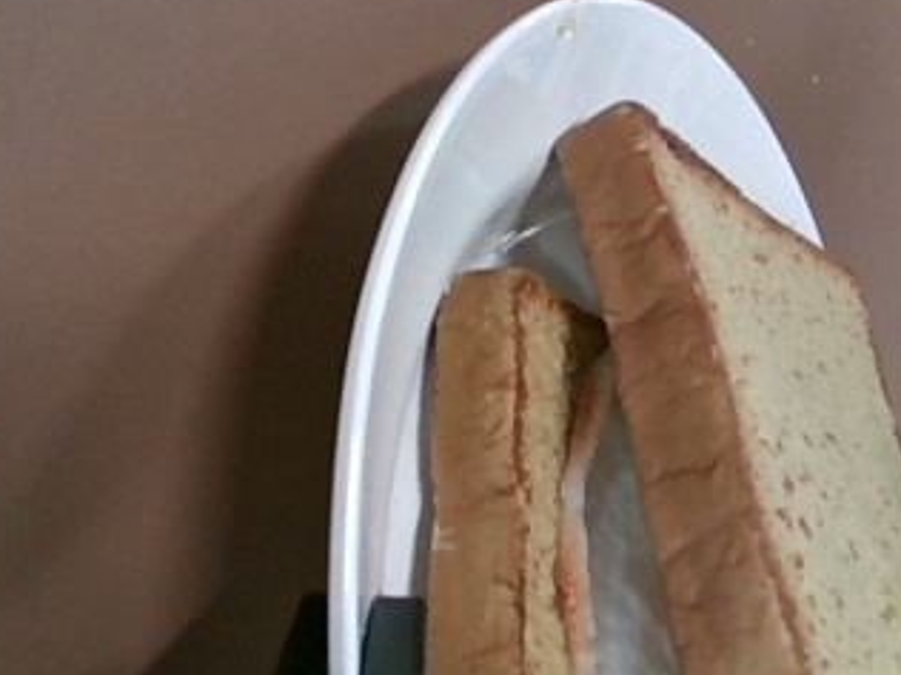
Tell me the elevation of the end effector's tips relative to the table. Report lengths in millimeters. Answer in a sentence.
The tips are 17 millimetres up.
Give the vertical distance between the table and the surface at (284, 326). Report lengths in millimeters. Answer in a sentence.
Its height is 0 millimetres.
